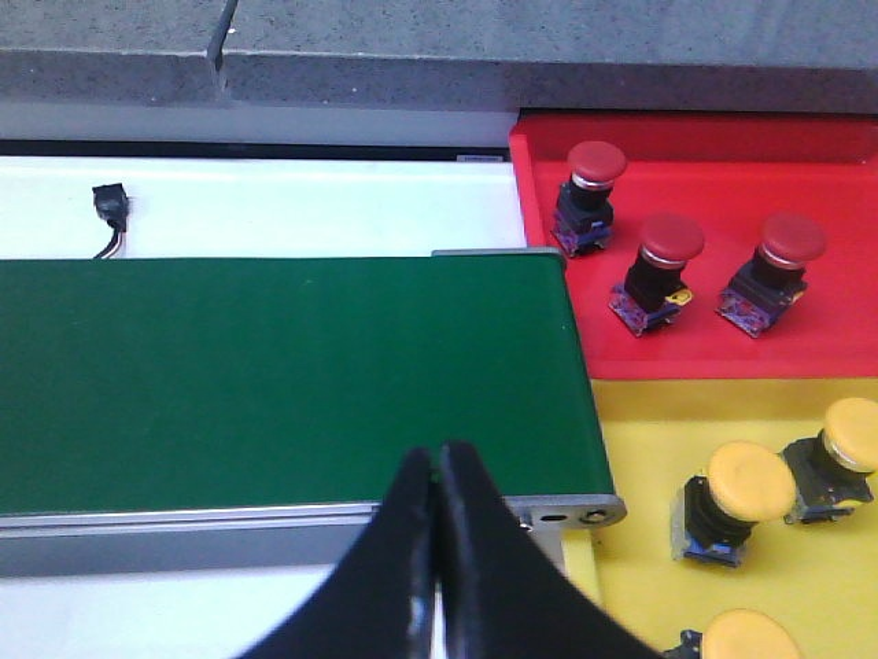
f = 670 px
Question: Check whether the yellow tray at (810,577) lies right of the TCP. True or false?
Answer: True

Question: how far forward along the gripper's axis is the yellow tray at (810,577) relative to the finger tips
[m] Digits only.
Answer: 0.181

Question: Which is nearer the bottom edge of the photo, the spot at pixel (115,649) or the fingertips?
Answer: The spot at pixel (115,649)

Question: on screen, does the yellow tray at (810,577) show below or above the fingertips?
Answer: Below

